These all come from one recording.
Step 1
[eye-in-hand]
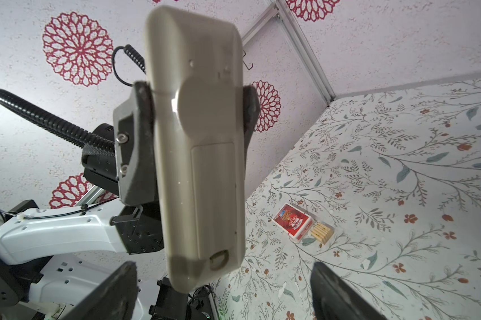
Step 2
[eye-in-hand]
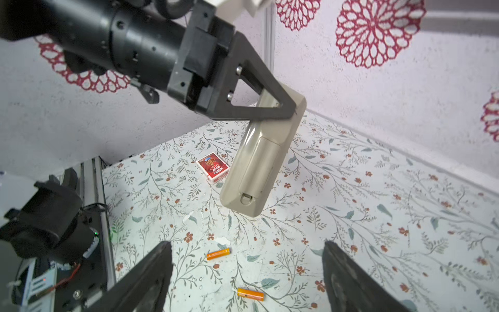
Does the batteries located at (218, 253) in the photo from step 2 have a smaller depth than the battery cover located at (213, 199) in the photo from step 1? Nope.
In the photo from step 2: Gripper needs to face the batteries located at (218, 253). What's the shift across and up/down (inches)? Left by 2.0 inches, down by 8.6 inches.
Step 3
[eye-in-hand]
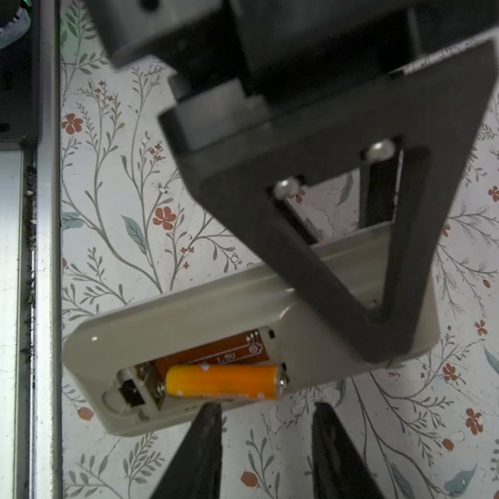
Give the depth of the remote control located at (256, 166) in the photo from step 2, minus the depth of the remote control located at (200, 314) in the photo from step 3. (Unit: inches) 2.7 inches.
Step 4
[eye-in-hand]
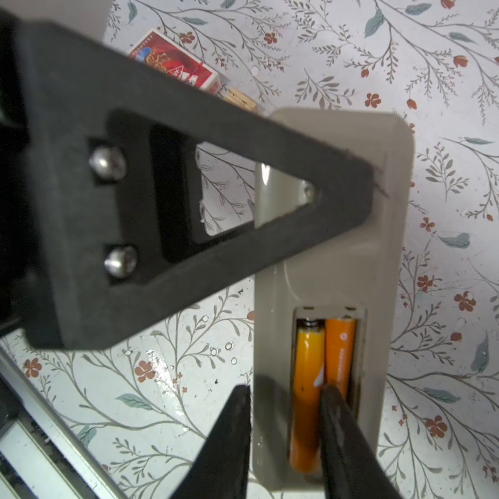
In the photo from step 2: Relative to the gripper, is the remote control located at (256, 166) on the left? Nope.
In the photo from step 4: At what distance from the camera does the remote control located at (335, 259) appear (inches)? 3.3 inches.
